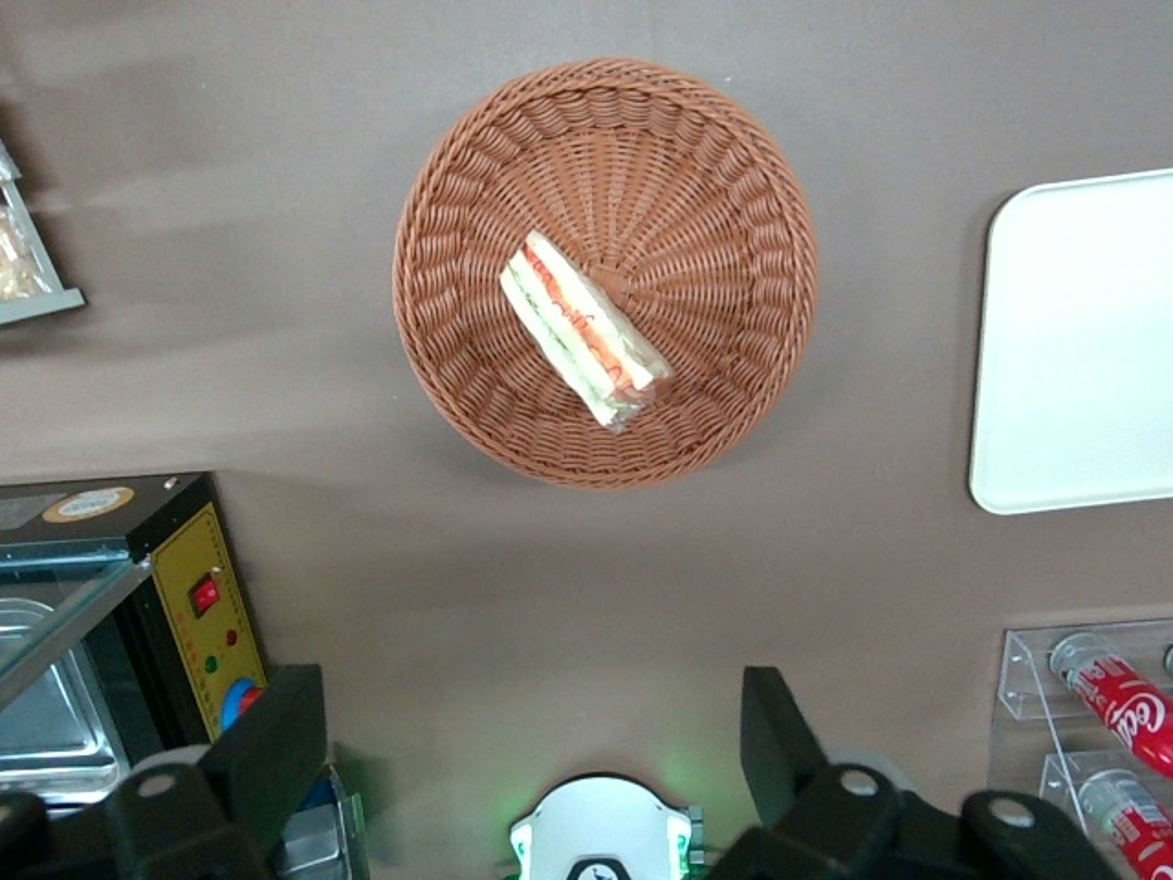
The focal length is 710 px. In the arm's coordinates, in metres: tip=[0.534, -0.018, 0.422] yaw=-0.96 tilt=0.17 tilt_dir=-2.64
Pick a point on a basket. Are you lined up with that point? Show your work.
Basket: at (460, 182)
Going straight down, the gripper lands at: (578, 369)
Error right in the picture ≈ -0.081 m
Error up in the picture ≈ 0.115 m
Picture right, in the arm's axes = (cos(yaw), sin(yaw)) = (cos(-0.96), sin(-0.96)) = (0.574, -0.819)
Picture up, in the arm's axes = (-sin(yaw), cos(yaw)) = (0.819, 0.574)
Move = error right × picture right + error up × picture up = -0.081 × (0.574, -0.819) + 0.115 × (0.819, 0.574) = (0.048, 0.132) m
Target = tip + move = (0.534, -0.018) + (0.048, 0.132) = (0.582, 0.114) m
Length of the move = √(0.048² + 0.132²) = 0.140 m
Lined up (within 0.02 m)? 0.140 ≥ 0.02, so no
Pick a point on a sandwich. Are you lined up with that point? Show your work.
Sandwich: at (581, 327)
Going straight down, the gripper lands at: (578, 369)
Error right in the picture ≈ 0.002 m
Error up in the picture ≈ 0.024 m
Picture right, in the arm's axes = (cos(yaw), sin(yaw)) = (cos(-0.96), sin(-0.96)) = (0.574, -0.819)
Picture up, in the arm's axes = (-sin(yaw), cos(yaw)) = (0.819, 0.574)
Move = error right × picture right + error up × picture up = 0.002 × (0.574, -0.819) + 0.024 × (0.819, 0.574) = (0.021, 0.012) m
Target = tip + move = (0.534, -0.018) + (0.021, 0.012) = (0.555, -0.006) m
Length of the move = √(0.021² + 0.012²) = 0.024 m
Lined up (within 0.02 m)? 0.024 ≥ 0.02, so no
